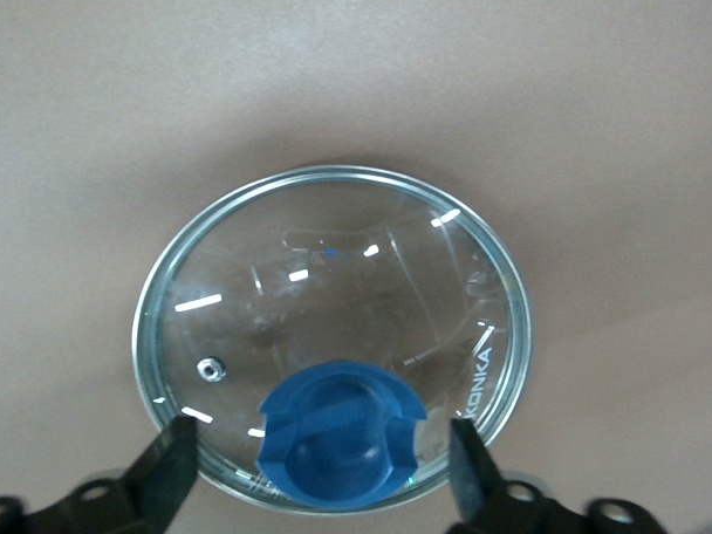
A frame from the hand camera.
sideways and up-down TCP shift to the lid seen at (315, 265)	Left 0.6 cm, up 5.7 cm
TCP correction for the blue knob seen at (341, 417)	Right 0.6 cm, up 1.0 cm
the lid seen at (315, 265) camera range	18.8 cm
